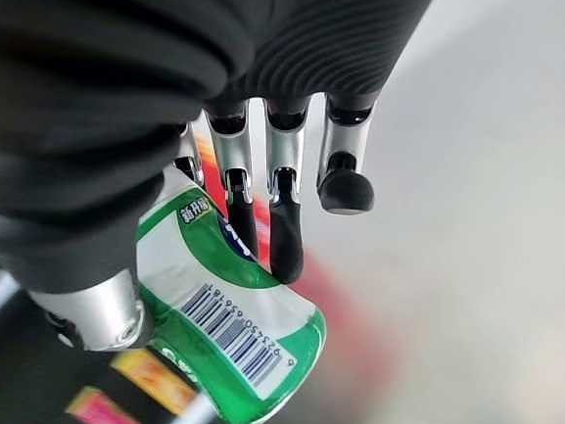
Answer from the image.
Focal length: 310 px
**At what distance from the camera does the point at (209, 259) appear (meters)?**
0.120 m.

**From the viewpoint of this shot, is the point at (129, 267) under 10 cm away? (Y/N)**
Y.

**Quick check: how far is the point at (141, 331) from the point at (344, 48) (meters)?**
0.101 m.

